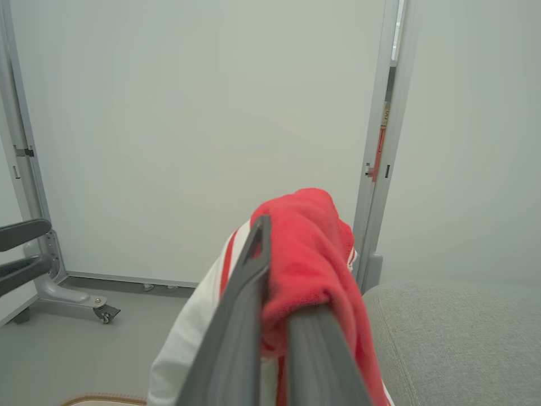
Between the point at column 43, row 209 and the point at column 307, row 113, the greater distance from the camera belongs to the point at column 43, row 209.
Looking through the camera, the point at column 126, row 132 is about 75.6 cm away.
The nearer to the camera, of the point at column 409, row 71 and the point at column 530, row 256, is the point at column 409, row 71.
